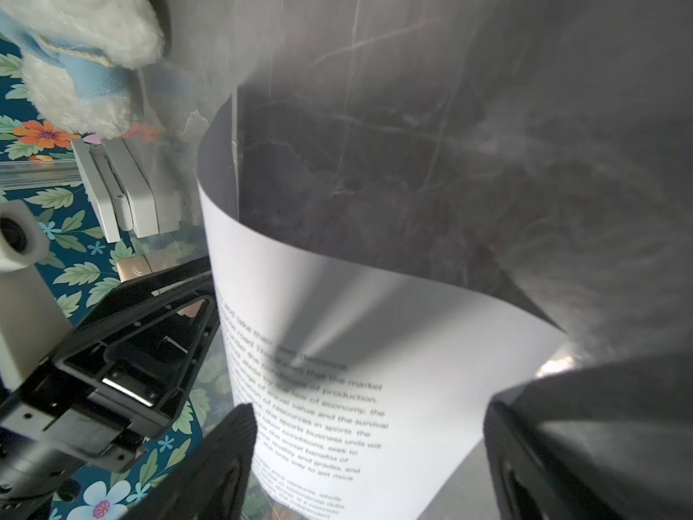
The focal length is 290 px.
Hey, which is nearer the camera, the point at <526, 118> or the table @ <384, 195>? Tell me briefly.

the point at <526, 118>

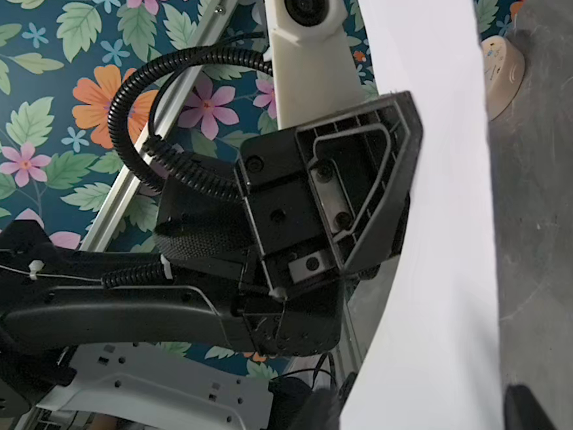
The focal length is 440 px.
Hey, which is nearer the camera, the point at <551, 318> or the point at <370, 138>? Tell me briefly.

the point at <370, 138>

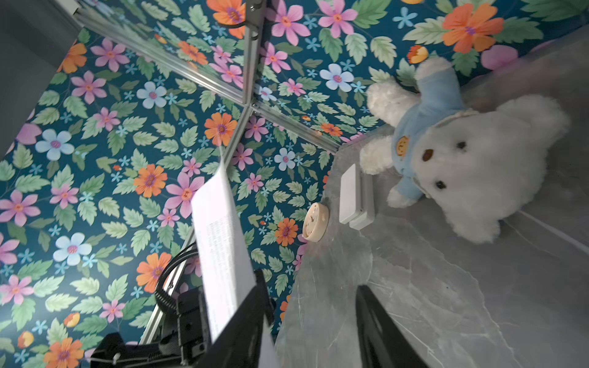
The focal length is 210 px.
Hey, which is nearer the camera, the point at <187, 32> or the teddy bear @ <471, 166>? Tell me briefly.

the teddy bear @ <471, 166>

